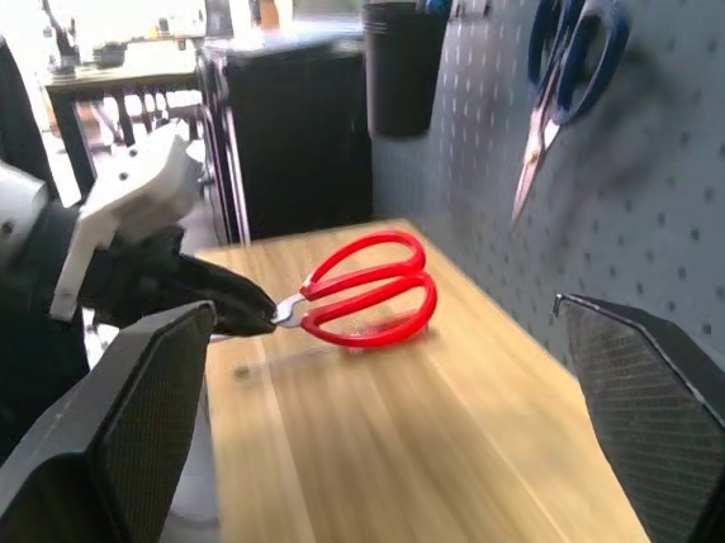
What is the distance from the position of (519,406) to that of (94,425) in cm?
34.4

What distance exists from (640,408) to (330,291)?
0.851ft

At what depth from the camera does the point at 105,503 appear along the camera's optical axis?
6.2 centimetres

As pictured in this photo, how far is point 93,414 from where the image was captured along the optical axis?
0.063 meters

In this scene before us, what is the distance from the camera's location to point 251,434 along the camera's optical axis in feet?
1.148

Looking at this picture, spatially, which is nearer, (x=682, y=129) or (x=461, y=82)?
(x=682, y=129)

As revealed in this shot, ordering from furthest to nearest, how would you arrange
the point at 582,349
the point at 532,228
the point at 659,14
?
the point at 532,228 → the point at 659,14 → the point at 582,349

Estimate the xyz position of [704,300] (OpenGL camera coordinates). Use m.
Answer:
(0.184, -0.016, -0.276)

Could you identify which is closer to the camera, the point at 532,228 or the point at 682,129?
the point at 682,129

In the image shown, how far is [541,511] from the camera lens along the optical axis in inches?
11.19

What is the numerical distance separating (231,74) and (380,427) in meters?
0.572

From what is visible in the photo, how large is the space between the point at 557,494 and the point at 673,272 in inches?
5.69

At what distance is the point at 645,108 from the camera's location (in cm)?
28.6

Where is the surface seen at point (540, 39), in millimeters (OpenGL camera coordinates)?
(122, 159, -346)

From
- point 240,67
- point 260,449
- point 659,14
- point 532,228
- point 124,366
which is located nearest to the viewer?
point 124,366

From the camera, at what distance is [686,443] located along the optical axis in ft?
0.228

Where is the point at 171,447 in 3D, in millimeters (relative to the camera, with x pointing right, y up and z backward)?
(-31, -29, -80)

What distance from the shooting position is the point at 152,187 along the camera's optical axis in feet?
0.663

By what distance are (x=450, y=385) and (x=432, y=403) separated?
0.081ft

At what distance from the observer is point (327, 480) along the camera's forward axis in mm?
315

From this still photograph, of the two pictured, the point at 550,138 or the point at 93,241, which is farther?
the point at 550,138

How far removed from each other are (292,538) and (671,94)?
320 mm

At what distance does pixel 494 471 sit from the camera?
31.4 centimetres
